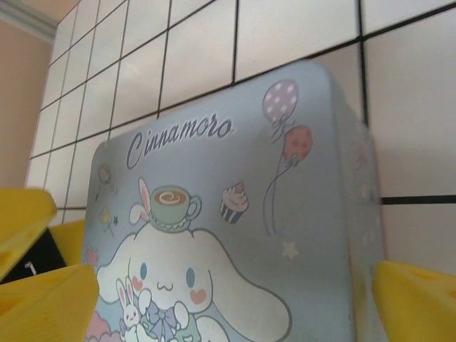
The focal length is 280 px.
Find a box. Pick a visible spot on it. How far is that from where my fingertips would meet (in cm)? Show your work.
Where the fingertips would meet: pixel (234, 277), depth ≈ 9.3 cm
Box: pixel (236, 214), depth ≈ 11.2 cm
Forward = object depth - fingertip depth = 11.2 - 9.3 = 1.9 cm
Right of the fingertips ≈ 0.1 cm
Down from the fingertips ≈ -1.8 cm
Distance = sqrt(forward^2 + right^2 + down^2) = sqrt(1.9^2 + 0.1^2 + (-1.8)^2) = 2.6 cm
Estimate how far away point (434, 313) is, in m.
0.066
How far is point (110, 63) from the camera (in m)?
0.396
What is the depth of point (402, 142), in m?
0.147
